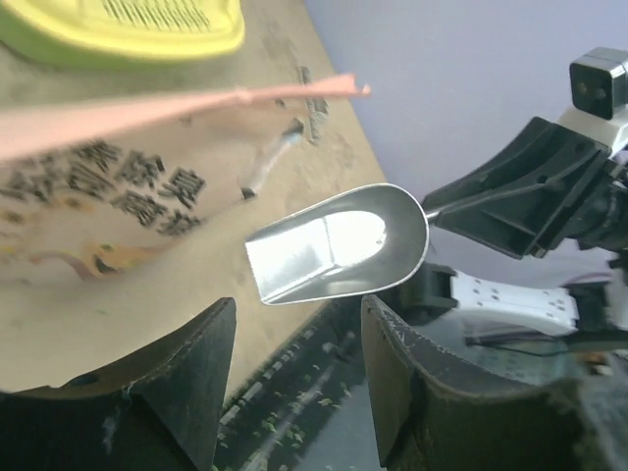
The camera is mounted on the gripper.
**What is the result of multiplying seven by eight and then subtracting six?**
The result is fifty.

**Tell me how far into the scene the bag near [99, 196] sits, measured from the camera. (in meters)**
0.218

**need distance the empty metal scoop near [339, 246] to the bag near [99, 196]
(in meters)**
0.163

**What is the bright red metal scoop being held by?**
The metal scoop is silver rather than red, and it is held by a black gripper on the right.

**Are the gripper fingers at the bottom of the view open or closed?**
The gripper is open, with a clear gap between its two fingers.

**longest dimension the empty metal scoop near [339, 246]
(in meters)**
0.134

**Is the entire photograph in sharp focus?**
No, parts of the photograph are noticeably blurred.

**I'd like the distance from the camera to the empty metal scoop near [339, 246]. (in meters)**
0.294

